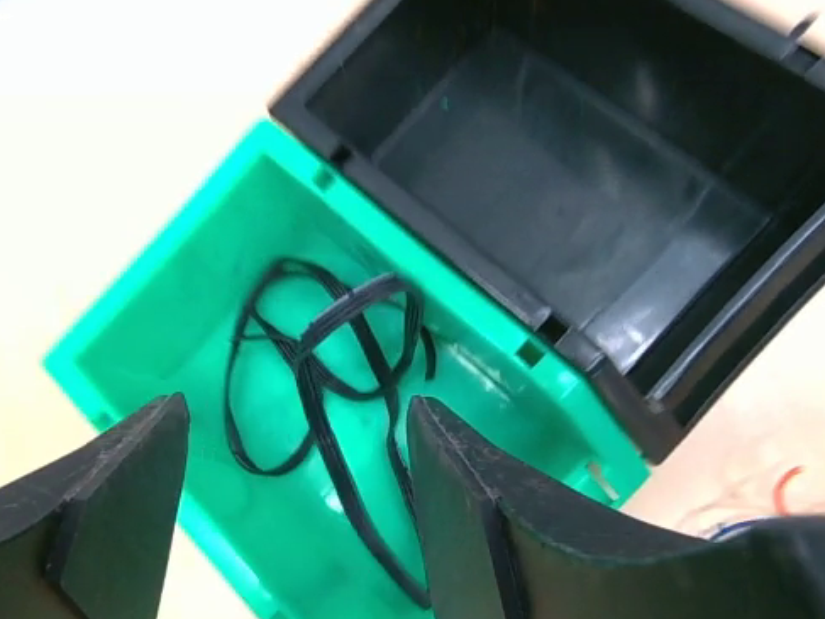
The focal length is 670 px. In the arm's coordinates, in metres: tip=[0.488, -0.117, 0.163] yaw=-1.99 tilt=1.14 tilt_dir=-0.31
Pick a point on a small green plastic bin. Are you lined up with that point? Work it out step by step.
Small green plastic bin: at (276, 536)
Going straight down, the gripper lands at: (388, 448)
Offset right in the image: about -0.036 m
Offset up in the image: about -0.034 m
Image right, in the arm's axes = (cos(yaw), sin(yaw)) = (cos(-1.99), sin(-1.99)) = (-0.407, -0.913)
Image up, in the arm's axes = (-sin(yaw), cos(yaw)) = (0.913, -0.407)
Move = offset right * image right + offset up * image up = -0.036 * (-0.407, -0.913) + (-0.034) * (0.913, -0.407) = (-0.016, 0.047) m
New position = tip + move = (0.488, -0.117) + (-0.016, 0.047) = (0.472, -0.070) m
Distance to move = sqrt((-0.016)^2 + 0.047^2) = 0.050 m
Lined up (within 0.02 m)? 0.050 >= 0.02, so no
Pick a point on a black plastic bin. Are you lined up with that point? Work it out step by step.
Black plastic bin: at (624, 155)
Going straight down, the gripper lands at: (388, 448)
Offset right in the image: about 0.104 m
Offset up in the image: about 0.118 m
Image right, in the arm's axes = (cos(yaw), sin(yaw)) = (cos(-1.99), sin(-1.99)) = (-0.407, -0.913)
Image up, in the arm's axes = (-sin(yaw), cos(yaw)) = (0.913, -0.407)
Move = offset right * image right + offset up * image up = 0.104 * (-0.407, -0.913) + 0.118 * (0.913, -0.407) = (0.065, -0.143) m
New position = tip + move = (0.488, -0.117) + (0.065, -0.143) = (0.553, -0.260) m
Distance to move = sqrt(0.065^2 + (-0.143)^2) = 0.157 m
Lined up (within 0.02 m)? 0.157 >= 0.02, so no
